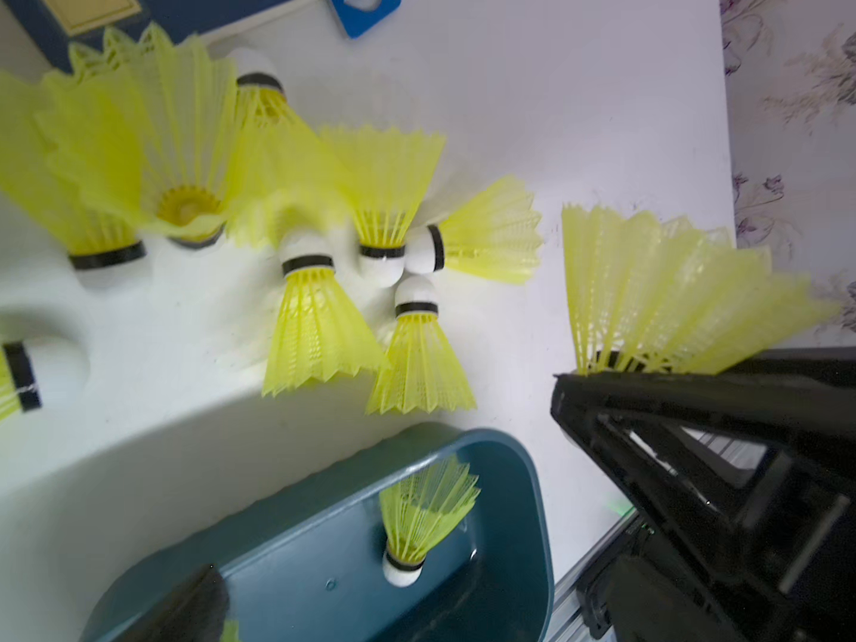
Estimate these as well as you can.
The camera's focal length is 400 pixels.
Distance from the jaw tips to the corner shuttlecock at column 682, row 304 along the approach axis?
(1) 59 millimetres
(2) 41 millimetres
=> (1)
By how much, and which way, is the yellow-green shuttlecock at column 427, row 503 off to the side of the gripper, in millimetres?
=> Right by 2 millimetres.
Guess how far the yellow-green shuttlecock at column 427, row 503 is from the lens.
(1) 69 millimetres
(2) 221 millimetres
(3) 123 millimetres
(4) 397 millimetres
=> (2)
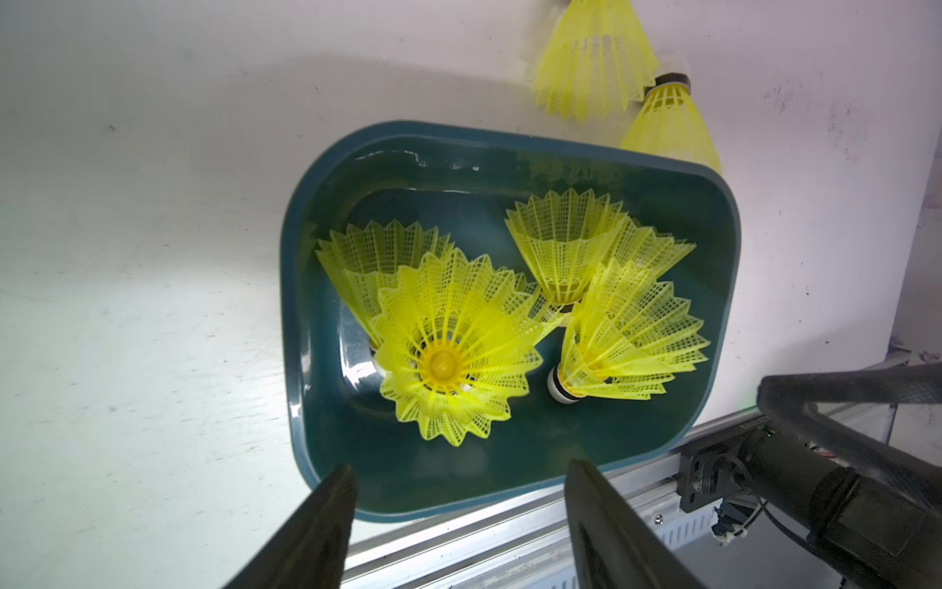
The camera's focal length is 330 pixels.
Distance from the jaw tips to the shuttlecock at column 459, row 332 along the approach axis?
(1) 67 millimetres
(2) 43 millimetres
=> (1)
By how much, and which way, is the shuttlecock at column 459, row 332 off to the side of the gripper, in millimetres?
=> Left by 3 millimetres.
